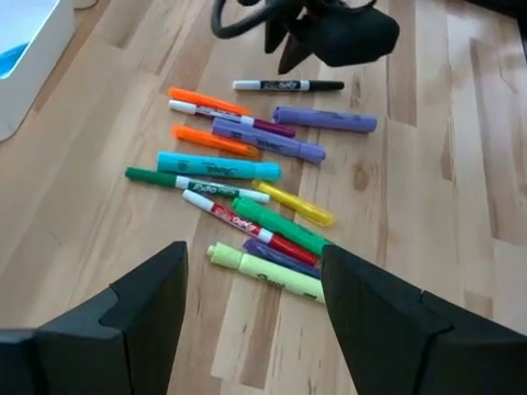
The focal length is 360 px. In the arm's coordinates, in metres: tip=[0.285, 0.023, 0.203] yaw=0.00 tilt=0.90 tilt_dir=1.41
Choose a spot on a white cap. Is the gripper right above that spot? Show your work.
White cap: at (179, 105)
Where the gripper would land: (195, 354)
Offset right in the image: about -0.029 m
Offset up in the image: about 0.236 m
Image right, in the arm's axes = (cos(yaw), sin(yaw)) = (cos(0.00), sin(0.00)) = (1.000, 0.000)
Image up, in the arm's axes = (-sin(yaw), cos(yaw)) = (0.000, 1.000)
Move = offset right * image right + offset up * image up = -0.029 * (1.000, 0.000) + 0.236 * (0.000, 1.000) = (-0.029, 0.236) m
New position = tip + move = (0.285, 0.023) + (-0.029, 0.236) = (0.256, 0.259) m
Distance to move = sqrt((-0.029)^2 + 0.236^2) = 0.238 m
Lined up (within 0.02 m)? 0.238 >= 0.02, so no
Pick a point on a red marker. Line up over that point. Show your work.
Red marker: at (279, 243)
Where the gripper would land: (195, 354)
Offset right in the image: about 0.071 m
Offset up in the image: about 0.093 m
Image right, in the arm's axes = (cos(yaw), sin(yaw)) = (cos(0.00), sin(0.00)) = (1.000, 0.000)
Image up, in the arm's axes = (-sin(yaw), cos(yaw)) = (0.000, 1.000)
Move = offset right * image right + offset up * image up = 0.071 * (1.000, 0.000) + 0.093 * (0.000, 1.000) = (0.071, 0.093) m
New position = tip + move = (0.285, 0.023) + (0.071, 0.093) = (0.356, 0.116) m
Distance to move = sqrt(0.071^2 + 0.093^2) = 0.117 m
Lined up already (within 0.02 m)? 0.117 >= 0.02, so no
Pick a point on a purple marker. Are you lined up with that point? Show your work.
Purple marker: at (287, 146)
Where the gripper would land: (195, 354)
Offset right in the image: about 0.084 m
Offset up in the image: about 0.197 m
Image right, in the arm's axes = (cos(yaw), sin(yaw)) = (cos(0.00), sin(0.00)) = (1.000, 0.000)
Image up, in the arm's axes = (-sin(yaw), cos(yaw)) = (0.000, 1.000)
Move = offset right * image right + offset up * image up = 0.084 * (1.000, 0.000) + 0.197 * (0.000, 1.000) = (0.084, 0.197) m
New position = tip + move = (0.285, 0.023) + (0.084, 0.197) = (0.369, 0.220) m
Distance to move = sqrt(0.084^2 + 0.197^2) = 0.214 m
Lined up (within 0.02 m)? 0.214 >= 0.02, so no
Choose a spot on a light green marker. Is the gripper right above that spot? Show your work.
Light green marker: at (250, 264)
Where the gripper would land: (195, 354)
Offset right in the image: about 0.043 m
Offset up in the image: about 0.070 m
Image right, in the arm's axes = (cos(yaw), sin(yaw)) = (cos(0.00), sin(0.00)) = (1.000, 0.000)
Image up, in the arm's axes = (-sin(yaw), cos(yaw)) = (0.000, 1.000)
Move = offset right * image right + offset up * image up = 0.043 * (1.000, 0.000) + 0.070 * (0.000, 1.000) = (0.043, 0.070) m
New position = tip + move = (0.285, 0.023) + (0.043, 0.070) = (0.328, 0.093) m
Distance to move = sqrt(0.043^2 + 0.070^2) = 0.082 m
Lined up (within 0.02 m)? 0.082 >= 0.02, so no
